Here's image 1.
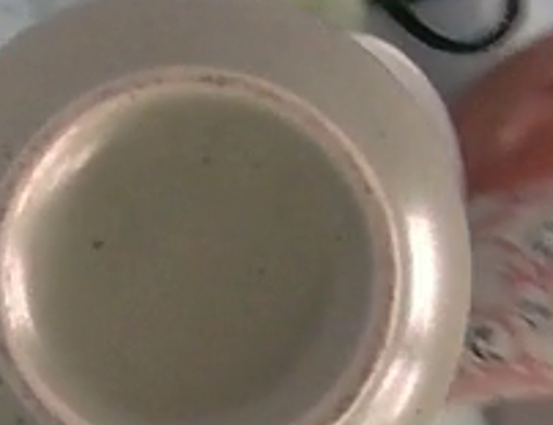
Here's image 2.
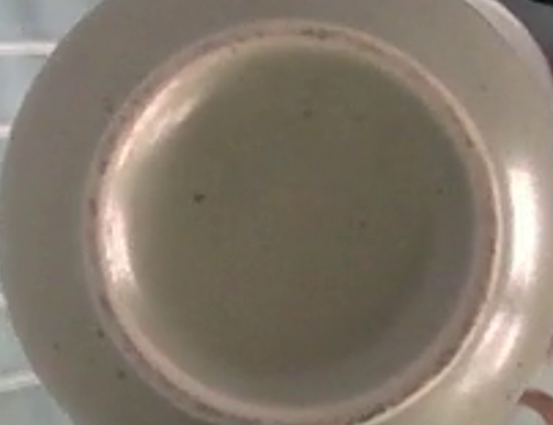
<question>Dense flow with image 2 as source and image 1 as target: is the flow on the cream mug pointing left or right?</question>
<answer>left</answer>
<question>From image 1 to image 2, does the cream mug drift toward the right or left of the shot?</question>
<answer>right</answer>
